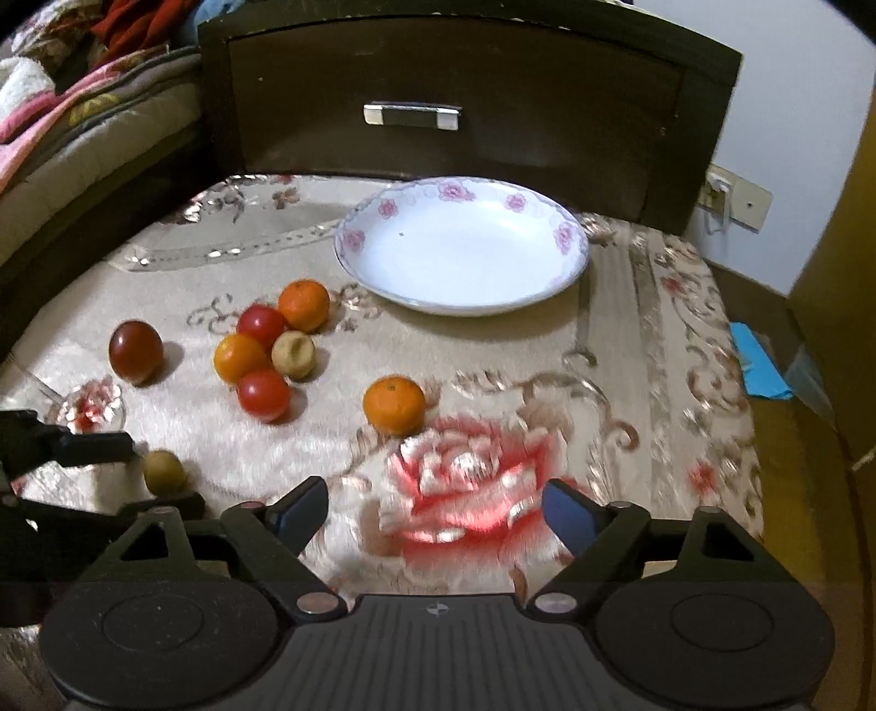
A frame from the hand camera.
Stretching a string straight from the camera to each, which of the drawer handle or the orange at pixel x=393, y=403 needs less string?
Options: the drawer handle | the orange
the orange
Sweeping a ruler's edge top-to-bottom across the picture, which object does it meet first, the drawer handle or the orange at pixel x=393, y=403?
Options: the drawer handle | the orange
the drawer handle
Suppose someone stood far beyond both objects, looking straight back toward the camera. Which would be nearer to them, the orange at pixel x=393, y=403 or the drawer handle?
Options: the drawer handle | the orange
the drawer handle
